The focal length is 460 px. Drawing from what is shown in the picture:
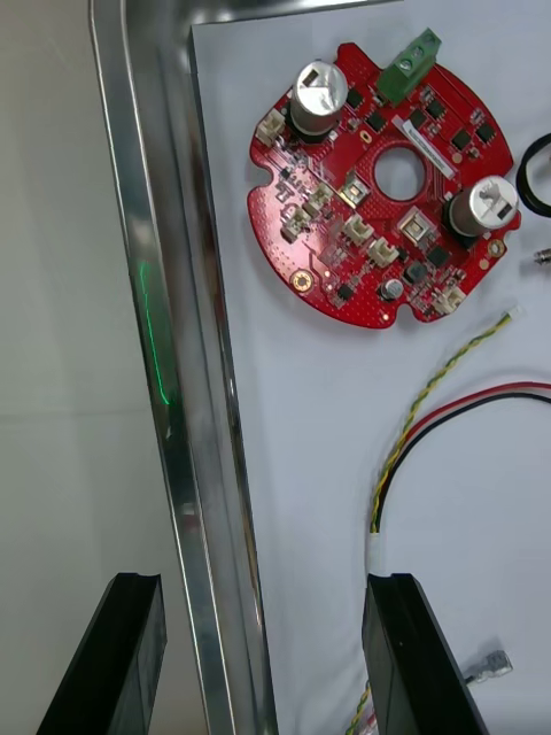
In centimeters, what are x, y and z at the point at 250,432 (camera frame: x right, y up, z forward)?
(-0.6, -2.6, 17.9)

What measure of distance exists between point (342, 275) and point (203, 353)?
0.183 ft

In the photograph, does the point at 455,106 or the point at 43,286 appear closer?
the point at 455,106

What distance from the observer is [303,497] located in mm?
183

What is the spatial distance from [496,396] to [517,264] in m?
0.049

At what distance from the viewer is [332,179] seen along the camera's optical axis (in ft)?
0.490

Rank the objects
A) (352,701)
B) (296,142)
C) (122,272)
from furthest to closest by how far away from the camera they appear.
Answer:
(352,701)
(122,272)
(296,142)

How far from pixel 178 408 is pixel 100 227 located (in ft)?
0.250

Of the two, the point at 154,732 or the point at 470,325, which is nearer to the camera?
the point at 470,325

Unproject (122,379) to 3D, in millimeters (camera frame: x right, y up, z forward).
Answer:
(-57, -5, 179)

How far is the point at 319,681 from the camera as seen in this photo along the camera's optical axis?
0.654 ft

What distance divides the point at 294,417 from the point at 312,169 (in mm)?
89

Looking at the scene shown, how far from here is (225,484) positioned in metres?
0.176

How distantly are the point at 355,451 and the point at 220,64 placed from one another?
0.148m

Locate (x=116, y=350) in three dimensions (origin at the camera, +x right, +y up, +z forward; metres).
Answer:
(-0.058, 0.006, 0.177)

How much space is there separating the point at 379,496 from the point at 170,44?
17.8cm

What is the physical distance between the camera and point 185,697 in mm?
208

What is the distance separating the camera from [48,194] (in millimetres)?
167

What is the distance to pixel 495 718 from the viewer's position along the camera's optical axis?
198mm

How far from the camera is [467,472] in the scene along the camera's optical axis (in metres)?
0.177

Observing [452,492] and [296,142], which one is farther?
[452,492]

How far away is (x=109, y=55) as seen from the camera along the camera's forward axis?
0.128m

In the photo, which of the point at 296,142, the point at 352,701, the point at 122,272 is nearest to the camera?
the point at 296,142
